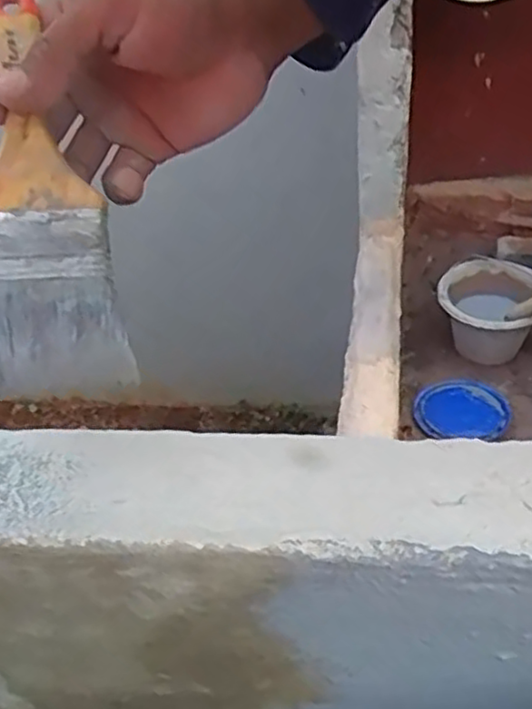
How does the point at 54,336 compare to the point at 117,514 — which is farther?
the point at 117,514

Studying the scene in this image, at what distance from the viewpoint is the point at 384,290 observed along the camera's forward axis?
1.484m

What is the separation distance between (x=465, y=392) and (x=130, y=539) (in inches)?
50.51

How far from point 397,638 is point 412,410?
3.862ft

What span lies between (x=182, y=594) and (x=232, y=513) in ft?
0.170

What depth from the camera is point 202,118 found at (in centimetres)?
36.6

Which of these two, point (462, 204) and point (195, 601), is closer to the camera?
point (195, 601)

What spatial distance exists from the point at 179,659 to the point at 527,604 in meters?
0.205

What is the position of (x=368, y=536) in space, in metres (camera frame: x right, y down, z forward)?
(0.050, 0.089, 0.335)

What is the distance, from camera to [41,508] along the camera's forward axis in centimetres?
36.5

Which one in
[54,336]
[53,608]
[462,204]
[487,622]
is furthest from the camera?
[462,204]

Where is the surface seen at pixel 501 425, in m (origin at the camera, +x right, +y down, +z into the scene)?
(0.493, 0.149, 1.445)

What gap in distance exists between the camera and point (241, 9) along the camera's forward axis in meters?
0.344

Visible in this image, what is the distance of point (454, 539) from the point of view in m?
0.329

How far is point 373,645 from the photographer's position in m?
0.375

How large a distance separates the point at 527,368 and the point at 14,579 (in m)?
1.398

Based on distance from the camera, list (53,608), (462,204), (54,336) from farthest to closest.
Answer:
(462,204), (53,608), (54,336)

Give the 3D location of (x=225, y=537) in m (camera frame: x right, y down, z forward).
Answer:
(-0.020, 0.090, 0.340)

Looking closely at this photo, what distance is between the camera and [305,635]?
376 millimetres

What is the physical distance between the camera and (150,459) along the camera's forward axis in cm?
39.3

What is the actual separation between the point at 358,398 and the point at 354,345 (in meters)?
0.143

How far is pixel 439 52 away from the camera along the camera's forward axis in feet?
5.394

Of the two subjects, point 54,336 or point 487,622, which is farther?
point 487,622
